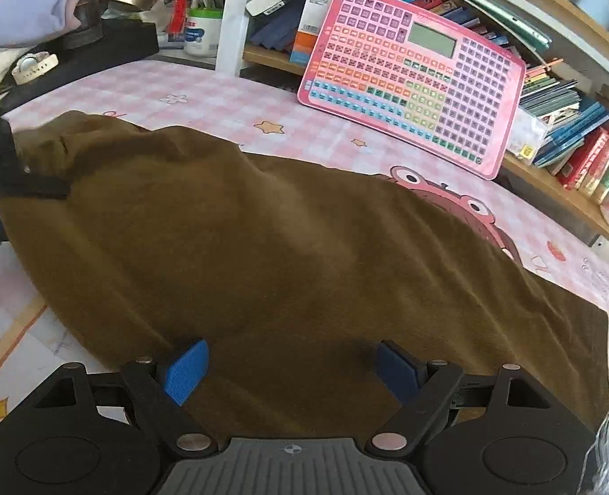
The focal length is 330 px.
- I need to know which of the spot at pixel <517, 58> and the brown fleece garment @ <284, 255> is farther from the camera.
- the spot at pixel <517, 58>
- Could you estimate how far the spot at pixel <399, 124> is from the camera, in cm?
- 43.0cm
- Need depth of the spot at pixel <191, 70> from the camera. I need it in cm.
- 48.2cm
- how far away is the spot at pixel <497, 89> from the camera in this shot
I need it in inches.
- 15.5in
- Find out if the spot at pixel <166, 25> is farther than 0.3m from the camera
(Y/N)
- Y
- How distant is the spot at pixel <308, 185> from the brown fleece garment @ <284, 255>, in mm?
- 70mm
